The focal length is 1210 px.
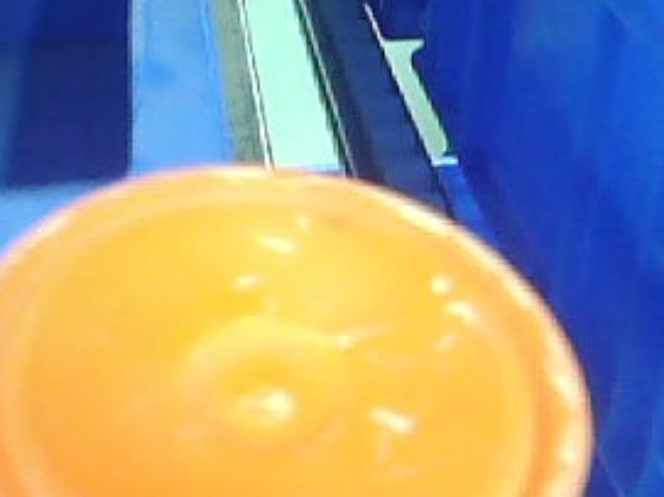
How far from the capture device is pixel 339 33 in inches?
27.08

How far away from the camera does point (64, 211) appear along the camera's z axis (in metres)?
0.10

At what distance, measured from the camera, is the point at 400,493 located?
0.08m

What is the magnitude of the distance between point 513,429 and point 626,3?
287 mm

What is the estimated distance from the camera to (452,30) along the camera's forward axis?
0.57 metres

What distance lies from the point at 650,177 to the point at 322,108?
345 mm

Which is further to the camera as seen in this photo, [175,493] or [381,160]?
[381,160]

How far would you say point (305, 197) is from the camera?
0.317 feet

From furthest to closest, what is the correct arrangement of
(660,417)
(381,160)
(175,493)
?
(381,160)
(660,417)
(175,493)

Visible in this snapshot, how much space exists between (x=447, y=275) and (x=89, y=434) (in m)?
0.03

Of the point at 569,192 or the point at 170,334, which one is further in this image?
the point at 569,192

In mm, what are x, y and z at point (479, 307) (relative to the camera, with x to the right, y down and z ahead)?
(11, 4, 93)

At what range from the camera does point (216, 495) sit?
78 millimetres

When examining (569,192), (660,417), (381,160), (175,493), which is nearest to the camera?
(175,493)

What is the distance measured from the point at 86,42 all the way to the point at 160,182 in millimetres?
543

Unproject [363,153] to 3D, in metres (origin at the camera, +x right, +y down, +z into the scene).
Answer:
(0.015, -0.047, 0.592)

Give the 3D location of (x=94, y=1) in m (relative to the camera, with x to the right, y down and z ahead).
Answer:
(-0.121, -0.126, 0.607)

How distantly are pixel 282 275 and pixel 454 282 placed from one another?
0.044 ft

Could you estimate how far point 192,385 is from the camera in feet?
0.27

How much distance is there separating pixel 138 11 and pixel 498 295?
18.5 centimetres

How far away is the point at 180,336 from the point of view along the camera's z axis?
3.39 inches

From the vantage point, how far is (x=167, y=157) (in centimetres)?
20.9

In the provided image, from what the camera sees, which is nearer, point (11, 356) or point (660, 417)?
point (11, 356)
